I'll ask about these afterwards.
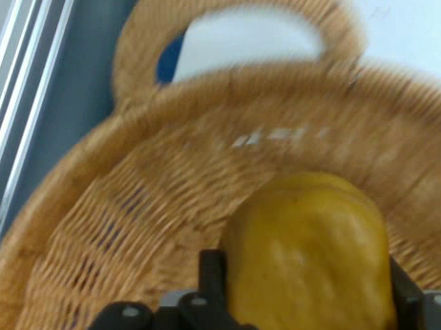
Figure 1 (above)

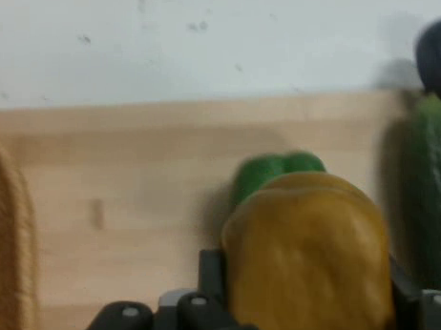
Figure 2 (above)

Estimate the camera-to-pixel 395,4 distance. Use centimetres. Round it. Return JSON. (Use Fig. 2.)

{"result_cm": 44}

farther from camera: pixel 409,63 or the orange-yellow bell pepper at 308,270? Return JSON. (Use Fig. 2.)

{"result": "pixel 409,63"}

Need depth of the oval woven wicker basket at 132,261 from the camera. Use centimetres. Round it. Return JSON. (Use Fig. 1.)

{"result_cm": 31}

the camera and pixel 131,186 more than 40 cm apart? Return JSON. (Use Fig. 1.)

{"result": false}

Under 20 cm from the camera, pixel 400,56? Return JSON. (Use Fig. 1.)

{"result": false}

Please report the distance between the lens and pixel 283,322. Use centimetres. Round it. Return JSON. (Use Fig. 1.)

{"result_cm": 15}

